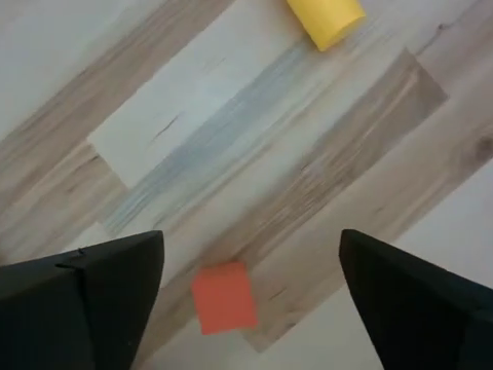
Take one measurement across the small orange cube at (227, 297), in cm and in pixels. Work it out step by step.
True size ≈ 3.1 cm
Opposite edges: (194, 304), (250, 293)
Size in the image = √((250 − 194)² + (304 − 293)²) = 57 px
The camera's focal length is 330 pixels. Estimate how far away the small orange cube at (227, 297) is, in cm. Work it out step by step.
Depth = focal length × true size ÷ size in the image = 330 × 3.1 ÷ 57 = 17.9 cm
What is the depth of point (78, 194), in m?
0.21
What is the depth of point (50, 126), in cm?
21.2
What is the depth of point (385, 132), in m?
0.20
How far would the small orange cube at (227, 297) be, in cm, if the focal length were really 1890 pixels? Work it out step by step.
Depth = focal length × true size ÷ size in the image = 1890 × 3.1 ÷ 57 = 102.8 cm
